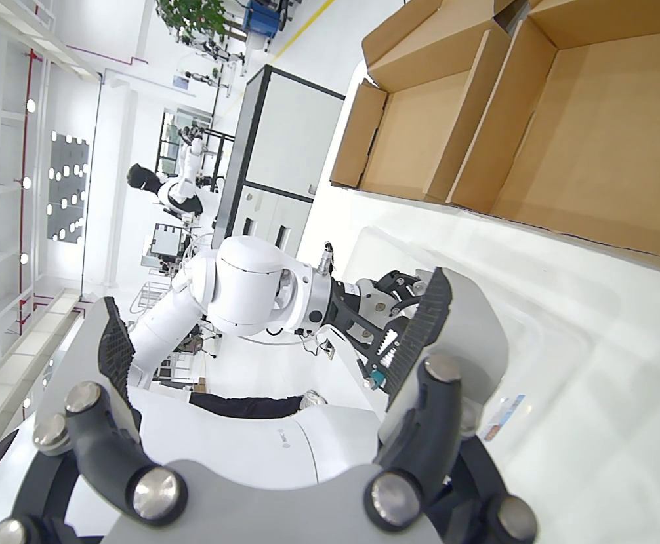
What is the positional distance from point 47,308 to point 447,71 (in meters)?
7.084

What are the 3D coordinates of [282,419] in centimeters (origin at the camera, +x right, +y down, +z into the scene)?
(-8.6, 25.6, 52.5)

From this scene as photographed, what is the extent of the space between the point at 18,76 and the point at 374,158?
21.047 feet

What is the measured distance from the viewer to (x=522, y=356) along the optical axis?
14.23 inches

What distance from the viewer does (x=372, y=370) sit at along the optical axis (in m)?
0.299

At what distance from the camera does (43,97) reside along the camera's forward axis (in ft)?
14.524

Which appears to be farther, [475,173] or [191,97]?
[191,97]

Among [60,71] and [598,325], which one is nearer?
[598,325]

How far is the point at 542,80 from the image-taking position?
390 mm

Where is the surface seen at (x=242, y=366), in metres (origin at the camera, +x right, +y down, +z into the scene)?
(-1.124, 1.184, 3.770)

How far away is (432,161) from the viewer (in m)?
0.538

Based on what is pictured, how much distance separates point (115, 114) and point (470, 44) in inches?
256.67

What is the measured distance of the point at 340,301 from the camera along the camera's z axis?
1.103 ft

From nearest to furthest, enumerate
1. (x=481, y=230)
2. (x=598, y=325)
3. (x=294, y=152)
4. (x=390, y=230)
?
(x=598, y=325), (x=481, y=230), (x=390, y=230), (x=294, y=152)

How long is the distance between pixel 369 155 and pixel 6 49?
621.7 centimetres

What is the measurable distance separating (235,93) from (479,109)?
19.097 ft

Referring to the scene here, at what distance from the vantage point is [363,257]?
2.160ft

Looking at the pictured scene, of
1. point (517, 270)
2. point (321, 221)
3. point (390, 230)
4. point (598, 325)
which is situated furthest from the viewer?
point (321, 221)

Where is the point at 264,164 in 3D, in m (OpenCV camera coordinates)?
(-0.231, -0.361, 1.044)

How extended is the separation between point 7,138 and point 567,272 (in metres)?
6.552

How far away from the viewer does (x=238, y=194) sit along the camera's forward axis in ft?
3.392

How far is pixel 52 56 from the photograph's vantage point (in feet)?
13.705
